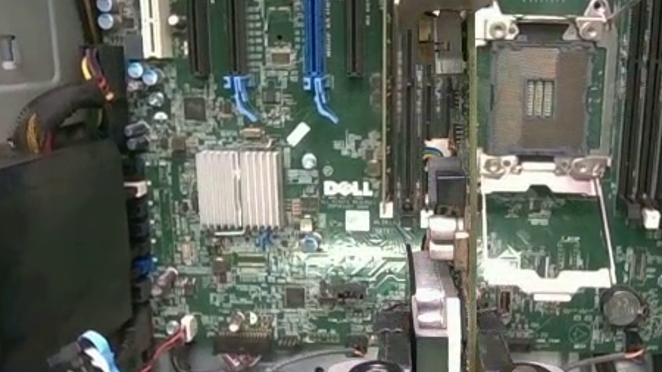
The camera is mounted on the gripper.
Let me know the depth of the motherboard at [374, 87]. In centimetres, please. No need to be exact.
Estimated at 30 cm.
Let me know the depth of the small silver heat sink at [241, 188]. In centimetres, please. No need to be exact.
Estimated at 31 cm.
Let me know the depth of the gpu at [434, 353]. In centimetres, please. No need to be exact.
Estimated at 12 cm.
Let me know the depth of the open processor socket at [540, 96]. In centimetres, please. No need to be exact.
Estimated at 30 cm.
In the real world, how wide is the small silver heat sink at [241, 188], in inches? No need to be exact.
roughly 2 in
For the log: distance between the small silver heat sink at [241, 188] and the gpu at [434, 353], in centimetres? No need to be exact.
My estimate is 21 cm.
